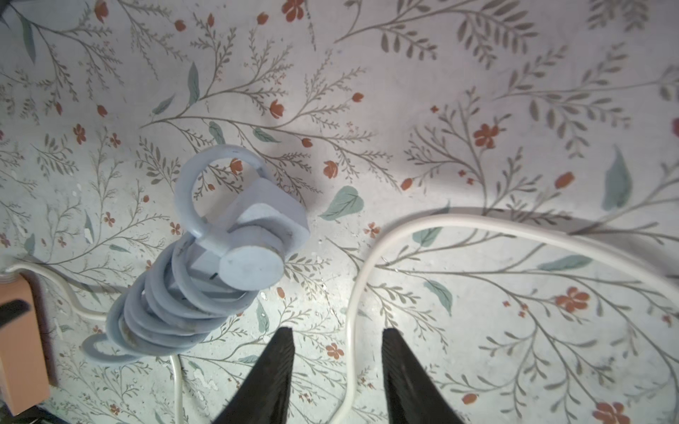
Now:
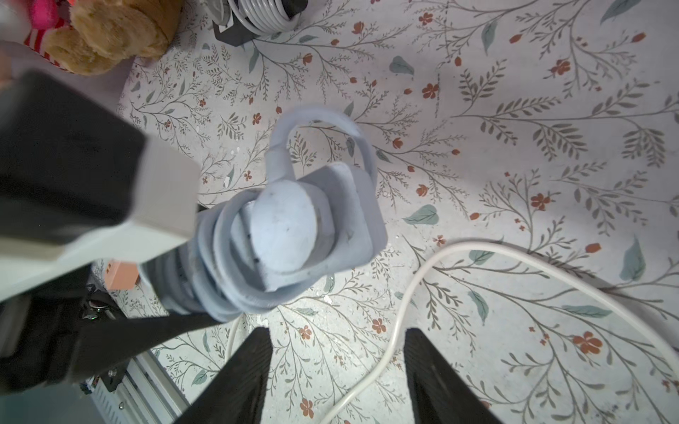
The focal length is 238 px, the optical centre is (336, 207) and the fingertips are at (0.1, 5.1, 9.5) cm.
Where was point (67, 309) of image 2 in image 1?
out of view
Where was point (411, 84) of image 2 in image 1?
[262, 4]
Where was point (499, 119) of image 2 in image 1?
[404, 22]
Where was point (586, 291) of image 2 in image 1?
[559, 244]
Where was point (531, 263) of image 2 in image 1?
[488, 227]
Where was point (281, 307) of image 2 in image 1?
[222, 363]
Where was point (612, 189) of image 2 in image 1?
[579, 85]
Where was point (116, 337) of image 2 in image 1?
out of view
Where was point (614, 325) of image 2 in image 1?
[600, 271]
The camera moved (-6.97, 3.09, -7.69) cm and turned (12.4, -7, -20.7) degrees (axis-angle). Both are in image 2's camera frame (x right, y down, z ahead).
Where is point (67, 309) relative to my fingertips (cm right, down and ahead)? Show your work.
In image 1: out of view, so can't triangulate
Estimated depth ≈ 10.9 cm
Right of the camera ≈ -12.4 cm
Down from the camera ≈ 4.4 cm
From the fingertips = (right, down, depth) - fingertips = (-12.4, 4.4, 10.9) - (0.1, 5.1, 9.5) = (-12.5, -0.7, 1.4) cm
Would the fingertips close on that exact spot? no
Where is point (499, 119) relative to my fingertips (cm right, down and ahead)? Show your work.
In image 1: (404, 22)
Lens distortion: small, but non-square pixels can throw off triangulation
Estimated depth ≈ 22.6 cm
Right of the camera ≈ 15.5 cm
Down from the camera ≈ -7.9 cm
From the fingertips = (right, down, depth) - fingertips = (15.5, -7.9, 22.6) - (0.1, 5.1, 9.5) = (15.4, -13.0, 13.1) cm
Would the fingertips close on that exact spot? no
